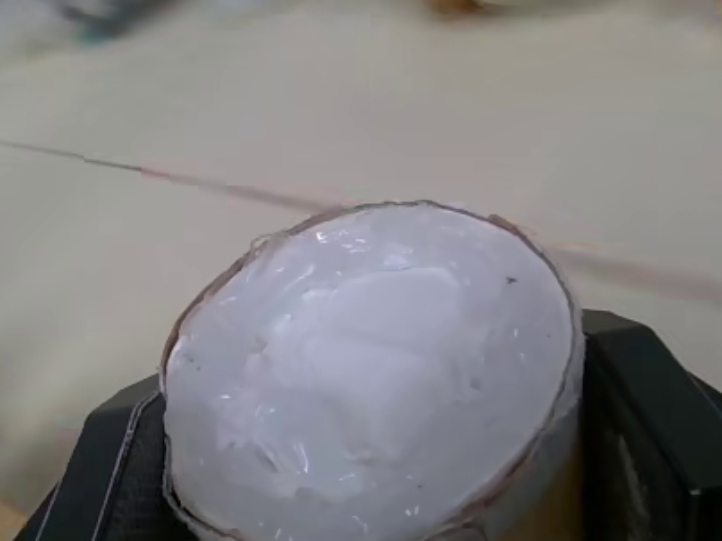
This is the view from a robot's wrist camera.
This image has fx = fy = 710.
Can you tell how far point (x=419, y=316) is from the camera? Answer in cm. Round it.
8
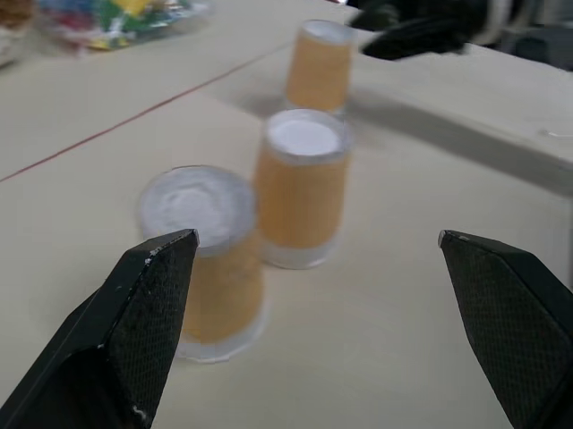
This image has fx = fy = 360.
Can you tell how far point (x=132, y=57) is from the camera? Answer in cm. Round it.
40
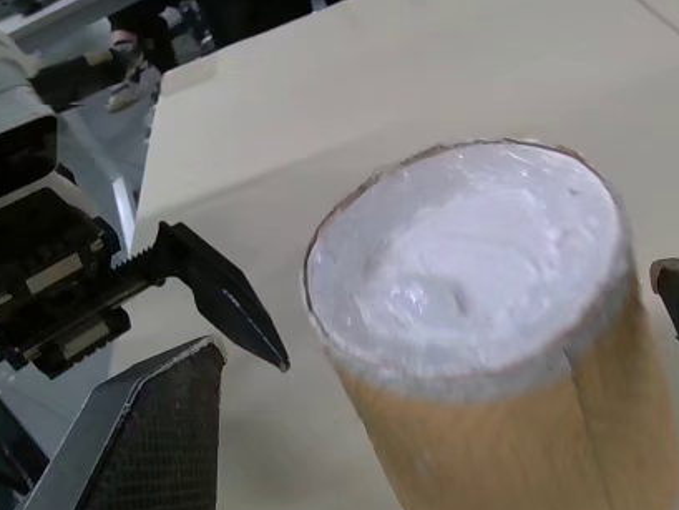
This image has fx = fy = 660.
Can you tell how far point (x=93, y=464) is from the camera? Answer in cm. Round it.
7
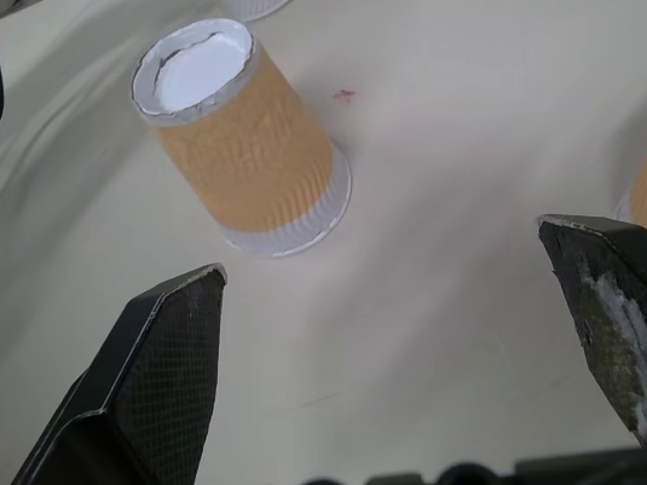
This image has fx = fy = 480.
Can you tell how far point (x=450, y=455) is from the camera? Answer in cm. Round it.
15
